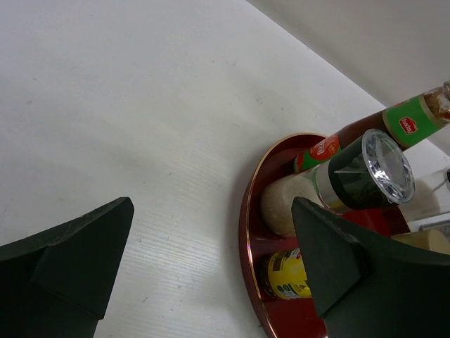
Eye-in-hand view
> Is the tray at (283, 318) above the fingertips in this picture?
no
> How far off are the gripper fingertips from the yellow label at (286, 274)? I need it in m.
0.127
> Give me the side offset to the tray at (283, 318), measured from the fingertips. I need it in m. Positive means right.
+0.066
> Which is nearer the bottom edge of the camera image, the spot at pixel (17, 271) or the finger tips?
the spot at pixel (17, 271)
